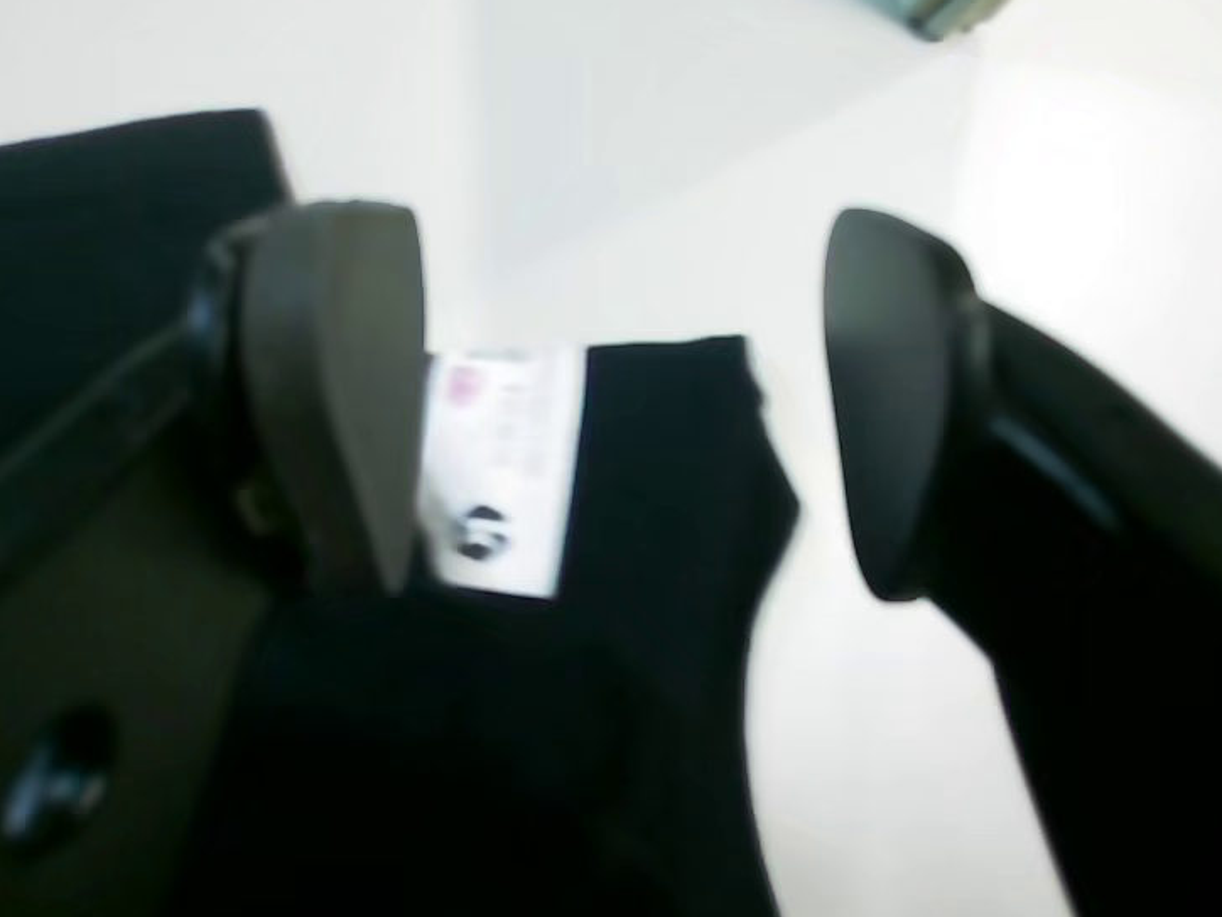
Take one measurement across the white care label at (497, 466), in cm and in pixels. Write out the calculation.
Physical size ≈ 5.3 cm
Edge pixels: (485, 589), (509, 352)
Size in pixels = √((509 − 485)² + (589 − 352)²) = 238 px
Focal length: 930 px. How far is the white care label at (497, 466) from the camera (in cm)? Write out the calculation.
Depth = focal length × physical size ÷ size in pixels = 930 × 5.3 ÷ 238 = 20.7 cm
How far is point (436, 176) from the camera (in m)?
0.223
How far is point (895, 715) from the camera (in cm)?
20.7
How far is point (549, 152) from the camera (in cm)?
23.3
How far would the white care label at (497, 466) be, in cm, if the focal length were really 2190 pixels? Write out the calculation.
Depth = focal length × physical size ÷ size in pixels = 2190 × 5.3 ÷ 238 = 48.8 cm
